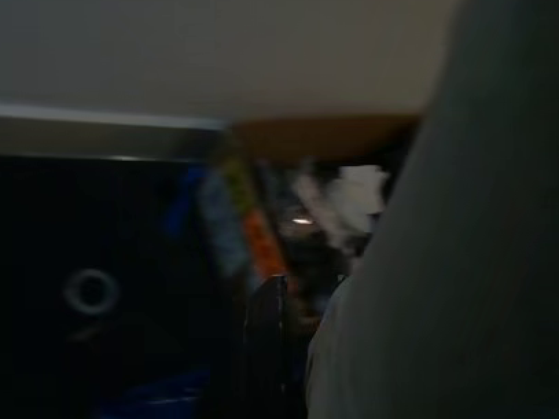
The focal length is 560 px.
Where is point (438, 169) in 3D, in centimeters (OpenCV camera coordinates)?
(1.6, -0.4, 5.7)

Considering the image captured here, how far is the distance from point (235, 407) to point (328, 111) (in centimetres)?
75.5

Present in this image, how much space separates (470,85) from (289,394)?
0.041 m

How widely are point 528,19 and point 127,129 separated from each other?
2.367 feet

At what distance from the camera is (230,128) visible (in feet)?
2.287

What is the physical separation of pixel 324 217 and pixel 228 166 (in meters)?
0.145

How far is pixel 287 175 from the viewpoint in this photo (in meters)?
0.764

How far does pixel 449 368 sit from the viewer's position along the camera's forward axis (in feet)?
0.186

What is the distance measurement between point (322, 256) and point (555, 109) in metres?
0.681

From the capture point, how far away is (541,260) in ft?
0.163

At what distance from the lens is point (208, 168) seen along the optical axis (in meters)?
0.752

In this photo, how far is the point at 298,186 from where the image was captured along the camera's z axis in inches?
29.06

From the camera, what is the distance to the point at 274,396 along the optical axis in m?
0.068

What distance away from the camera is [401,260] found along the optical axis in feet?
0.200

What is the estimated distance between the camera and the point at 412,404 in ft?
0.194

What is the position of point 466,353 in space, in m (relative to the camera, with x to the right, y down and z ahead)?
(0.019, 0.014, 0.055)

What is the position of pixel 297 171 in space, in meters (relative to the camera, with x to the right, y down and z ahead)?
(0.025, -0.051, 0.764)
